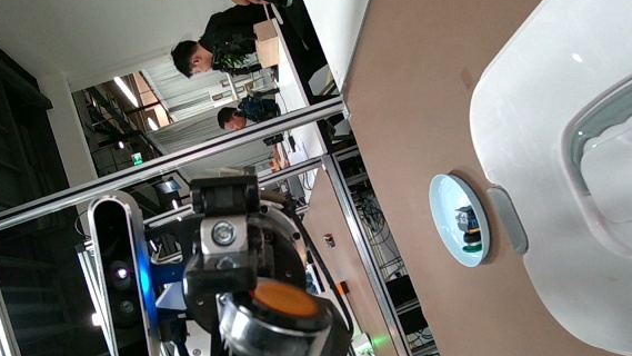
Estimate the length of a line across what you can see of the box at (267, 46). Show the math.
Real size ≈ 22.6 cm
Endpoints: (264, 22), (270, 66)
Size in the image = √((270 − 264)² + (66 − 22)²) = 44 px
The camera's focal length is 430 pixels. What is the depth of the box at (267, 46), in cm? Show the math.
Distance from the camera = focal length × real size / size in the image = 430 × 22.6 / 44 = 220.9 cm
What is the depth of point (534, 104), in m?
0.297
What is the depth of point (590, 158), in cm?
26.5
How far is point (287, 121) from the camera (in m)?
1.331
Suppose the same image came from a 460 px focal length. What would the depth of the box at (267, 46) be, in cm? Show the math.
Distance from the camera = focal length × real size / size in the image = 460 × 22.6 / 44 = 236.3 cm
